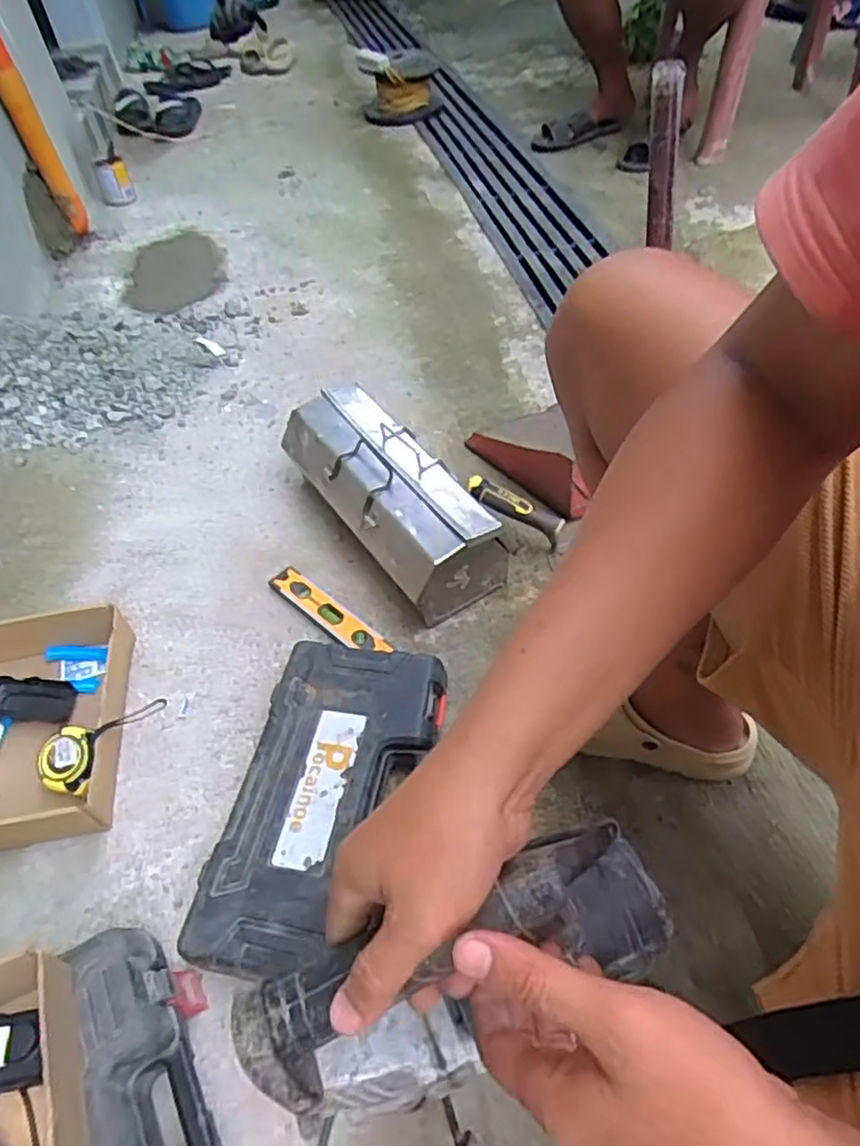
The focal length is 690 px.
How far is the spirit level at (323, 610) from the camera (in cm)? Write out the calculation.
Edge pixels: (280, 571), (386, 652)
Real span parallel to the image plane ≈ 17.9 cm
Span in the image = sqrt((386 - 280)^2 + (652 - 571)^2) = 133 px
Distance from the camera = focal length * real span / span in the image = 690 * 17.9 / 133 = 92.9 cm
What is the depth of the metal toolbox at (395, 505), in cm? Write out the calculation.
Edge pixels: (316, 395), (483, 598)
Real span parallel to the image plane ≈ 36.6 cm
Span in the image = sqrt((483 - 316)^2 + (598 - 395)^2) = 263 px
Distance from the camera = focal length * real span / span in the image = 690 * 36.6 / 263 = 96.0 cm
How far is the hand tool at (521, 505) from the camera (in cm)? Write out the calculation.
Edge pixels: (468, 482), (560, 531)
Real span parallel to the image plane ≈ 14.3 cm
Span in the image = sqrt((560 - 468)^2 + (531 - 482)^2) = 104 px
Distance from the camera = focal length * real span / span in the image = 690 * 14.3 / 104 = 94.9 cm
